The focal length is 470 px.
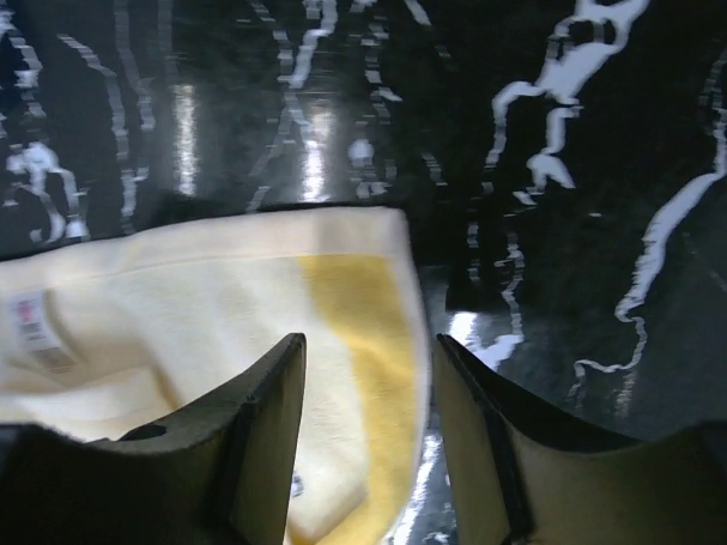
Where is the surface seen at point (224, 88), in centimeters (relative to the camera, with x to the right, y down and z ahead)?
(-4.5, -6.0, 15.4)

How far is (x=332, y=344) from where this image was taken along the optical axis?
0.580 ft

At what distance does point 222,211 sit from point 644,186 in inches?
5.43

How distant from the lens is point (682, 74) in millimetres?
117

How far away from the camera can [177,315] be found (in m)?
0.197

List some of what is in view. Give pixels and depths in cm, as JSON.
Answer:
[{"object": "soft pale-yellow cloth towel", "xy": [165, 302], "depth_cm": 19.5}]

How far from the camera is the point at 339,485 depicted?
8.30 inches

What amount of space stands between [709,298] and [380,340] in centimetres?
10.3

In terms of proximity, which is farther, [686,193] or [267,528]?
[686,193]

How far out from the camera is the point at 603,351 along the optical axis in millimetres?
151

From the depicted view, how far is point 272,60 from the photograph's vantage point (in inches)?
5.76

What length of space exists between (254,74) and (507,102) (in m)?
0.078

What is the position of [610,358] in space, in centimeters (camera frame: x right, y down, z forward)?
(8.2, 2.8, 15.2)

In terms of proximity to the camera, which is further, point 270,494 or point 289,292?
point 289,292

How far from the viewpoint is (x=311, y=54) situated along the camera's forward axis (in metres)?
0.142

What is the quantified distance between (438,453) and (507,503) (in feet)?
0.416

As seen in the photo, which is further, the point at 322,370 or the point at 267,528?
the point at 322,370

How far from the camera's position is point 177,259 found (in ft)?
0.606
